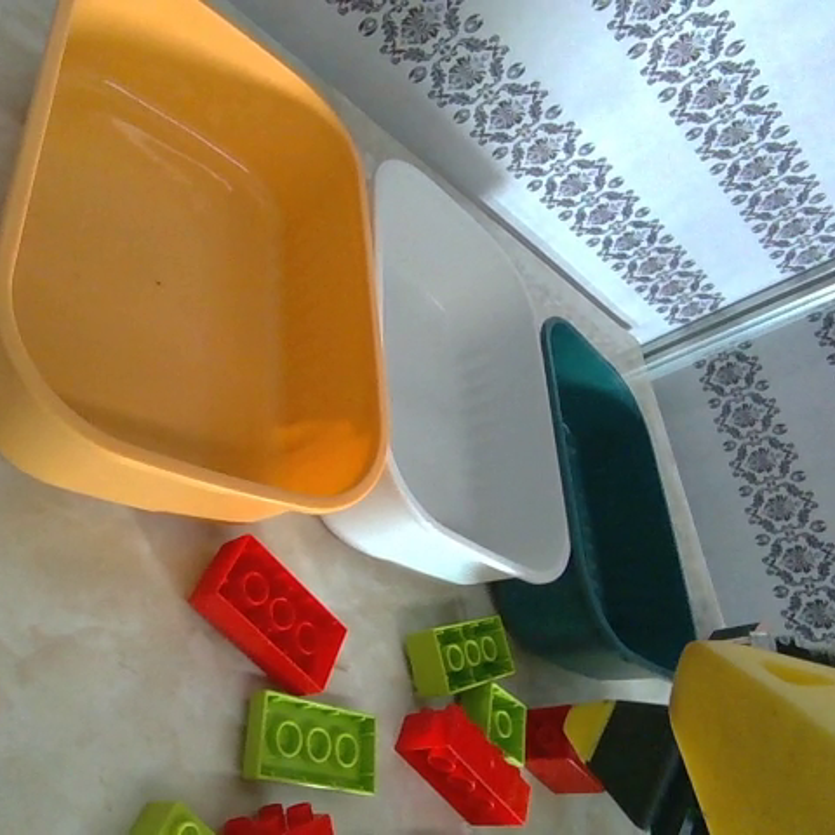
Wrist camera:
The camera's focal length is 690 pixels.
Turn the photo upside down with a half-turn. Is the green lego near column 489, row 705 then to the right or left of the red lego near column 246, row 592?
left
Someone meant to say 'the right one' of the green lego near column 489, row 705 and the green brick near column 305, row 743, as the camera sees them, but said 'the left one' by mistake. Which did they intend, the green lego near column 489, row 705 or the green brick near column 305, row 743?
the green lego
